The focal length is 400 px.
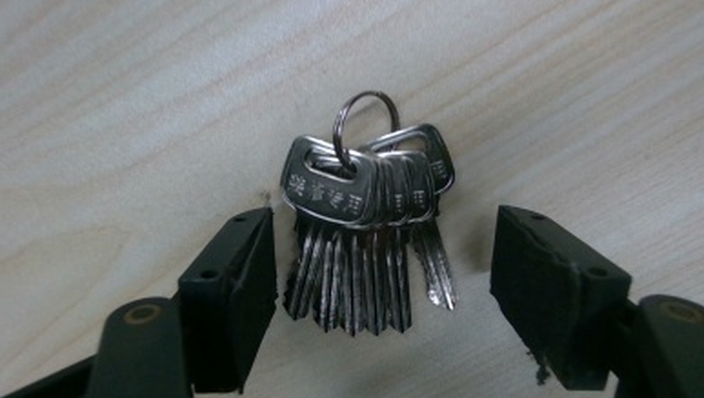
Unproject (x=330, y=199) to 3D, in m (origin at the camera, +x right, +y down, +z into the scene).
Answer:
(-0.006, 0.000, 0.103)

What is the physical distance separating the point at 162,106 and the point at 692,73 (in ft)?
0.45

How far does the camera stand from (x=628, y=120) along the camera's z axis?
10.3 cm

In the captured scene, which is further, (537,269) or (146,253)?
(146,253)

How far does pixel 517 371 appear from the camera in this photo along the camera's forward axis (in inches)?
4.52

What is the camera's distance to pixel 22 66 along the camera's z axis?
0.341 feet

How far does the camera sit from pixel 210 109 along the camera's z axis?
4.12 inches

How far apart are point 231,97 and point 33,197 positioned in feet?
0.21

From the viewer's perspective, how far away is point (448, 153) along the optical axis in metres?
0.10

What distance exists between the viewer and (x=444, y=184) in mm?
104

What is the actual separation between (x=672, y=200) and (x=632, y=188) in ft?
0.04

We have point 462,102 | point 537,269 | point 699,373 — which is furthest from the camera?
point 462,102

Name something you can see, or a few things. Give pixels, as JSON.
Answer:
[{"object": "small split ring", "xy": [366, 124]}]

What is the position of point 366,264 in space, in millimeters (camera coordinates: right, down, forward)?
(4, 18, 109)

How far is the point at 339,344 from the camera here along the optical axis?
11.5 centimetres

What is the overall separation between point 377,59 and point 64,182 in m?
0.09

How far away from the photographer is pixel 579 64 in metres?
0.10

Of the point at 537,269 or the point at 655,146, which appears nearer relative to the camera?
the point at 537,269
